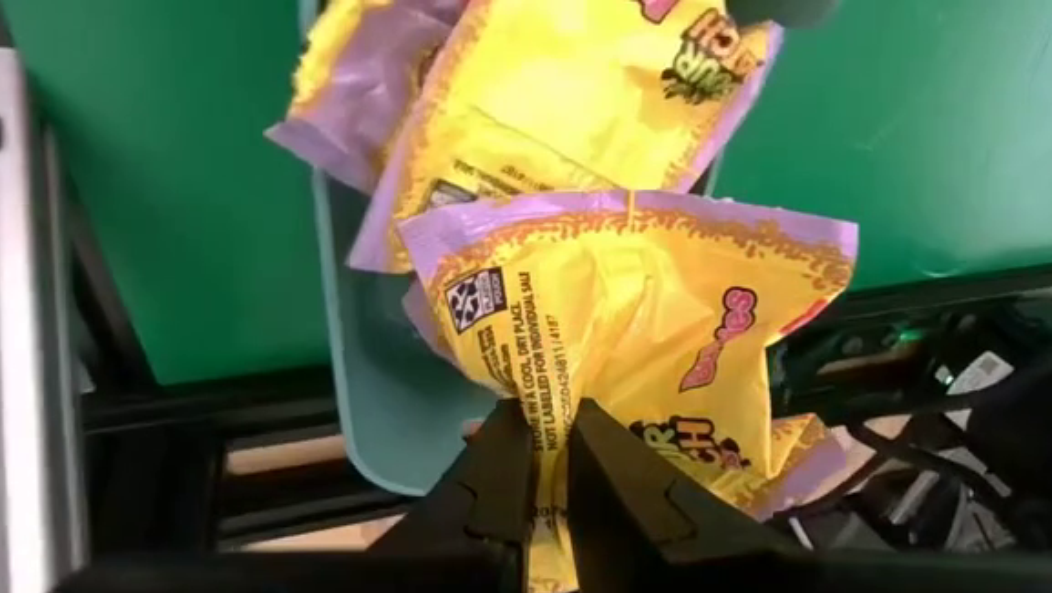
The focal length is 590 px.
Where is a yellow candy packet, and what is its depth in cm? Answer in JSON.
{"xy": [615, 298], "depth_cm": 10.0}
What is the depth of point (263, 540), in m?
0.234
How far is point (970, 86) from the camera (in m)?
0.214
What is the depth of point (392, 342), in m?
0.183
